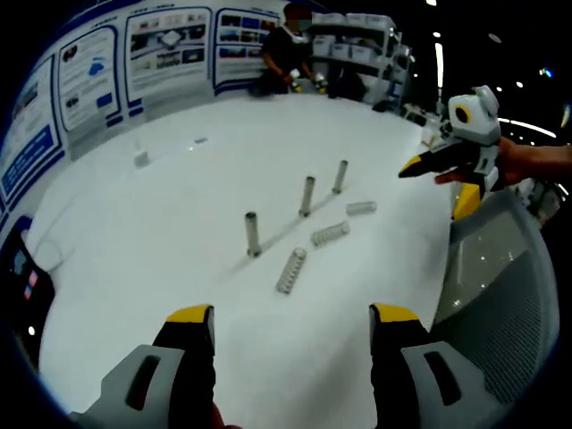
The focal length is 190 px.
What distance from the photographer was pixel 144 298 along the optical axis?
0.15m

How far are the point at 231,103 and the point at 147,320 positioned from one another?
1048mm

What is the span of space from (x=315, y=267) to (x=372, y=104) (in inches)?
96.17

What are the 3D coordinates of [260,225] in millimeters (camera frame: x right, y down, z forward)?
(-36, 9, 243)

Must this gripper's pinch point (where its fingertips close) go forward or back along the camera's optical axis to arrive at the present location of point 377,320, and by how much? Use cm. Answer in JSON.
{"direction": "back", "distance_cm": 3.2}

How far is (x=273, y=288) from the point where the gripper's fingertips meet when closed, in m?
0.07

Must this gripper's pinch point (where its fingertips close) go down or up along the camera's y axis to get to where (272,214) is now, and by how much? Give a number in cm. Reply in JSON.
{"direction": "up", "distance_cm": 6.4}

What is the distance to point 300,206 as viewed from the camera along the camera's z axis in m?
0.28

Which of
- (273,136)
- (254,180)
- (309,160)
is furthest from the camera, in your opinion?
(273,136)

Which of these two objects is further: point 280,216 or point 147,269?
point 280,216

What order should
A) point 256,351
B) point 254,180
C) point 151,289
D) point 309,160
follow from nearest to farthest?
point 256,351 < point 151,289 < point 254,180 < point 309,160

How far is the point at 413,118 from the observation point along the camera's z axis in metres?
3.78

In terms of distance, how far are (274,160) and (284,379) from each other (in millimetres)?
362

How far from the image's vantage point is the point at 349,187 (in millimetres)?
327

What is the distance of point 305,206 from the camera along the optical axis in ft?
0.82

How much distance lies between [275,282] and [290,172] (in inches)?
8.50

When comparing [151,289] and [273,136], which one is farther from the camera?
[273,136]

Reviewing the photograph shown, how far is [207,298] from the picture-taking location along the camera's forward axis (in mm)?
166

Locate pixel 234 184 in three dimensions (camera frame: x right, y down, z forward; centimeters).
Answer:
(-9.0, -5.7, 30.5)

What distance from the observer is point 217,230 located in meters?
0.23

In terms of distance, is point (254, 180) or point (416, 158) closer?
point (416, 158)

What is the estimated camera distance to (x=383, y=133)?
2.184 ft

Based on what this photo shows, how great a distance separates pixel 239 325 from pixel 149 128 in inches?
33.48

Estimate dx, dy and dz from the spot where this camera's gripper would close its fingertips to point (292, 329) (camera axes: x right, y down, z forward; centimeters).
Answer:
(0.0, 4.3, 3.8)

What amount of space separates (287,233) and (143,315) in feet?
0.65

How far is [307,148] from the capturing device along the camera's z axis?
0.43m

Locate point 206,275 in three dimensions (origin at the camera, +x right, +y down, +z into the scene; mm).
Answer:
(-89, 61, 184)
